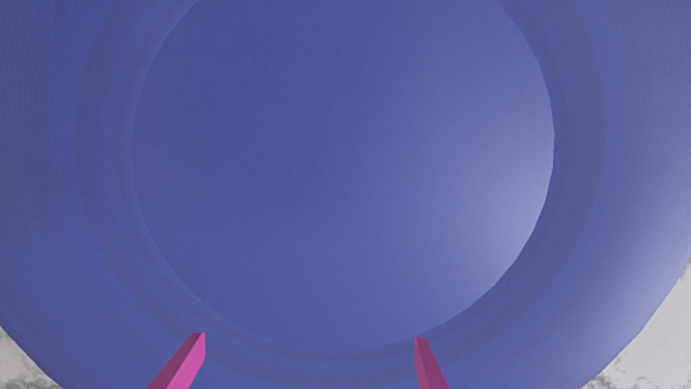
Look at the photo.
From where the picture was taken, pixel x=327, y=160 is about 154 mm away.
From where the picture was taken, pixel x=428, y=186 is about 160 mm away.
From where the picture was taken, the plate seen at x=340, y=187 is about 158 mm away.
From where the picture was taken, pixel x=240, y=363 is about 174 mm away.
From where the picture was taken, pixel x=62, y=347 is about 157 mm away.
